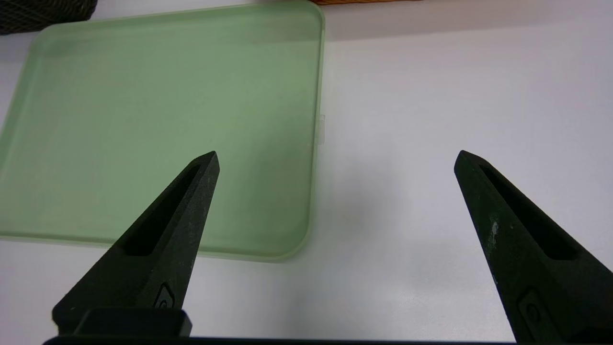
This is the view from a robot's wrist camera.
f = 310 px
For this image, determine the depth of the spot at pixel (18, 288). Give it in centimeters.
32.1 centimeters
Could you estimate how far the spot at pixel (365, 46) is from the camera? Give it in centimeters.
31.6 centimeters
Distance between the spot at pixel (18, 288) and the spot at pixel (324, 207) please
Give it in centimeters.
33.1 centimeters
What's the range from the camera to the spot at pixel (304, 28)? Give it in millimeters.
334 millimeters
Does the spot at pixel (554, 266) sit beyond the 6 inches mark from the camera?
no
